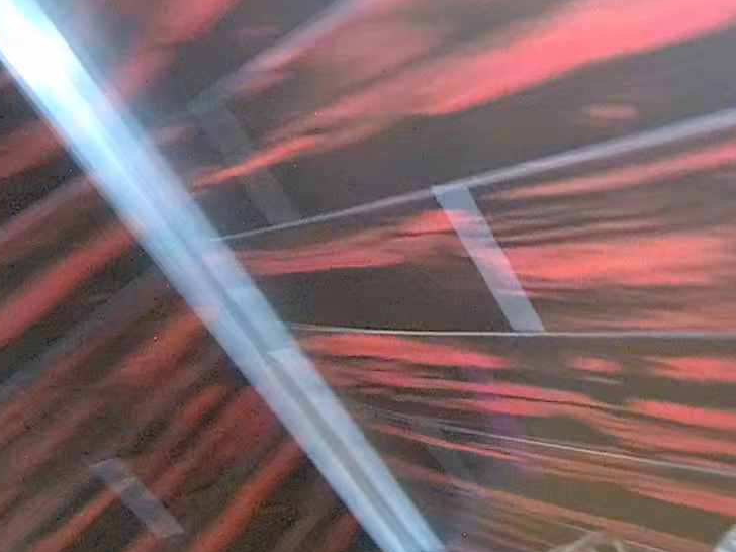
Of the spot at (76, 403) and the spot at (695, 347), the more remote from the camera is the spot at (76, 403).
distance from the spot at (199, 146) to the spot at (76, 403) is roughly 11.3 inches
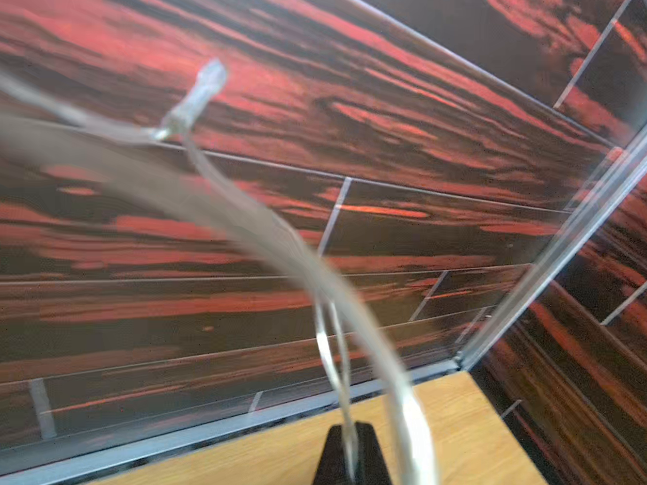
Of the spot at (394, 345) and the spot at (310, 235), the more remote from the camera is the spot at (394, 345).
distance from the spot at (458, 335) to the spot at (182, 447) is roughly 20.4 inches
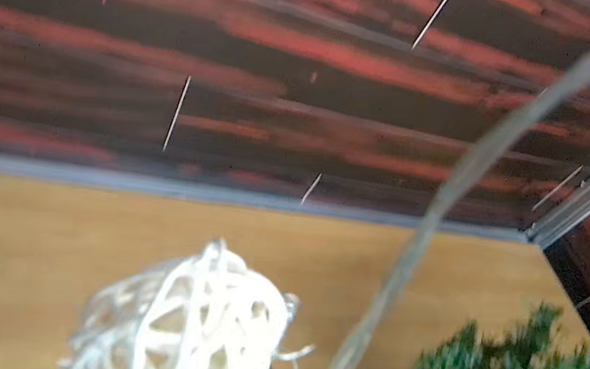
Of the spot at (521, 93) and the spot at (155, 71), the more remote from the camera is the spot at (521, 93).
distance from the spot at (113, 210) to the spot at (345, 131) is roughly 11.9 inches
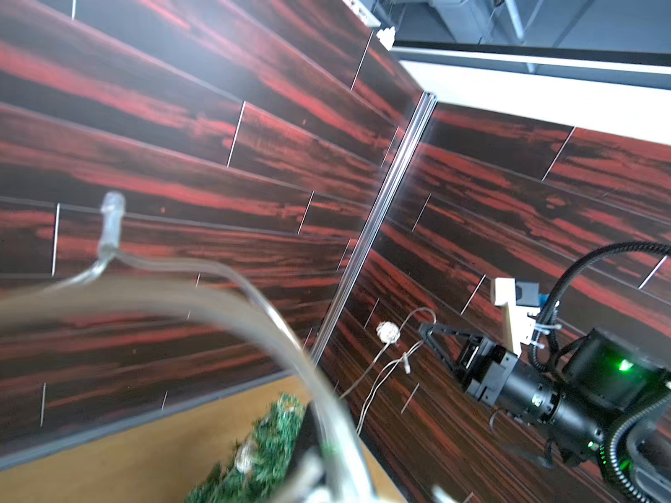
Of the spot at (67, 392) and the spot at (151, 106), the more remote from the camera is the spot at (67, 392).
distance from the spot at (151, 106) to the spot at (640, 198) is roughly 33.2 inches
